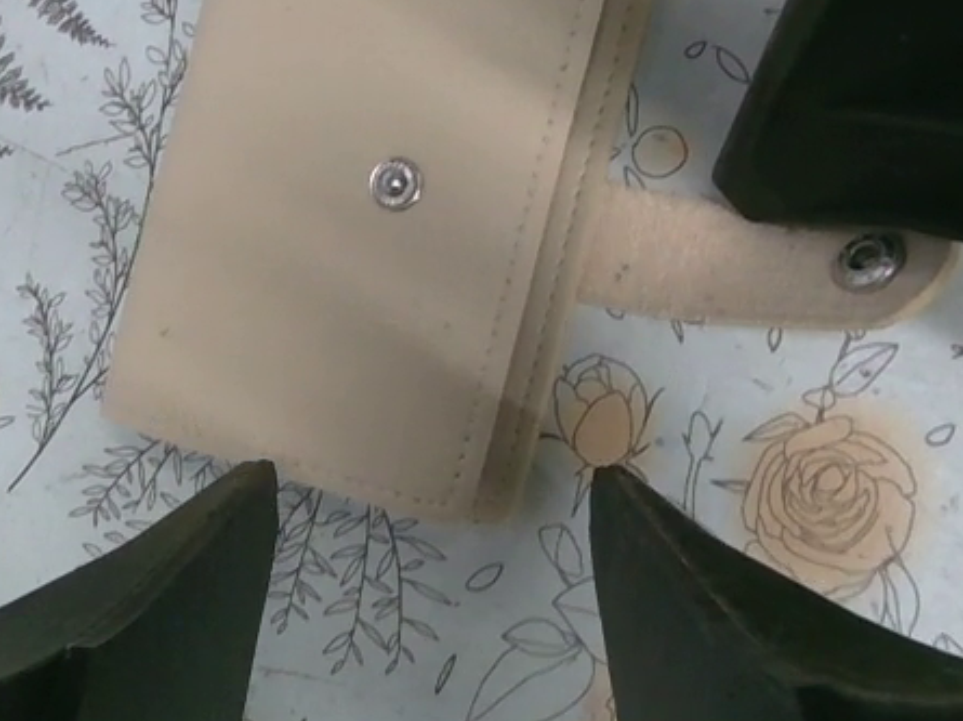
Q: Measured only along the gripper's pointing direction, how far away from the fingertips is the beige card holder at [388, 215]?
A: 37 mm ahead.
